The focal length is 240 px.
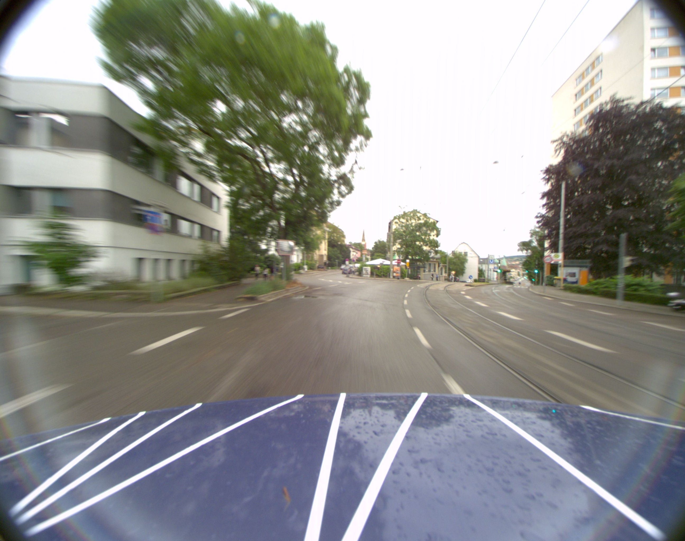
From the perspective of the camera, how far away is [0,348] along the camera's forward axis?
4.56 meters

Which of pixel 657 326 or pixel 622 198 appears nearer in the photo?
pixel 657 326

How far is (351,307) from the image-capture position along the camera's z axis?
10.2m

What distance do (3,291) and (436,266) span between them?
5847 cm

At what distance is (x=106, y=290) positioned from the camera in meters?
9.48

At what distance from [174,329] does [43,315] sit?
4.16 metres

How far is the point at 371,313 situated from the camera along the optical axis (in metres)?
8.59

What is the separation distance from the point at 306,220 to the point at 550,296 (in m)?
17.9

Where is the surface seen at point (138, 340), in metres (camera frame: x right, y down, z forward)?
(-4.47, 1.46, 5.24)

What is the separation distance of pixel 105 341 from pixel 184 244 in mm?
14826

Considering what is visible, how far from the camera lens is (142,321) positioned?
7033 millimetres

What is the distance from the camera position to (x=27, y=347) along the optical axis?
4629mm

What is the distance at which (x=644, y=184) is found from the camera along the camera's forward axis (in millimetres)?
21822

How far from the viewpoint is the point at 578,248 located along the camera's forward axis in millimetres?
26451

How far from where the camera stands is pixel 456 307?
10.3 meters

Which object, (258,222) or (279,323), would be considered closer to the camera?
(279,323)

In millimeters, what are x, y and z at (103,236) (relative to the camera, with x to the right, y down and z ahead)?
(-11266, -1721, 11269)

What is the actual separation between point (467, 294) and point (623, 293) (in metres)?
12.1

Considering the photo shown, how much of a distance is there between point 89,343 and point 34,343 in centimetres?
97

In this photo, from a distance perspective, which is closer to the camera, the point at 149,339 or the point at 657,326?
the point at 149,339

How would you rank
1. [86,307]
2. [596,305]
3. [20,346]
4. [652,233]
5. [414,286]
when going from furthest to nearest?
[652,233], [414,286], [596,305], [86,307], [20,346]

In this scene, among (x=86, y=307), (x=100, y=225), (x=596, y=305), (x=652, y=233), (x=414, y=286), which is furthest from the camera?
(x=652, y=233)

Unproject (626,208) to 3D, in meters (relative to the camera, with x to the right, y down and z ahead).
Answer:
(27.68, -6.33, 23.54)
